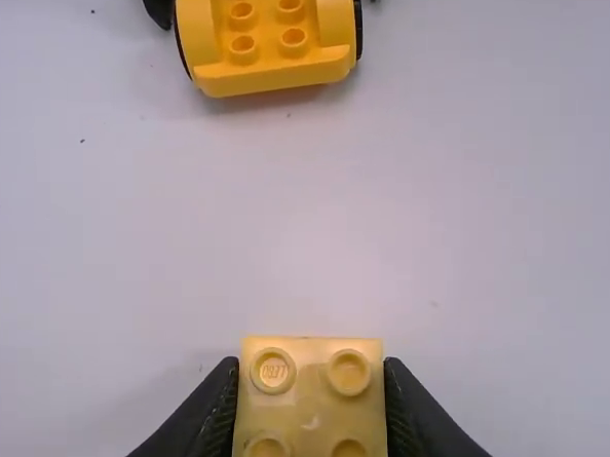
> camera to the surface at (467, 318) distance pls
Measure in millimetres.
Approx. 109 mm.
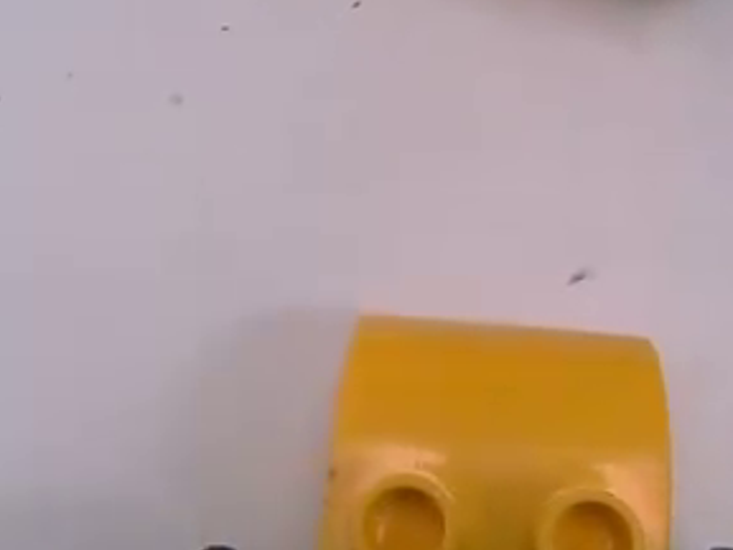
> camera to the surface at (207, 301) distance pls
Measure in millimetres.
Approx. 120 mm.
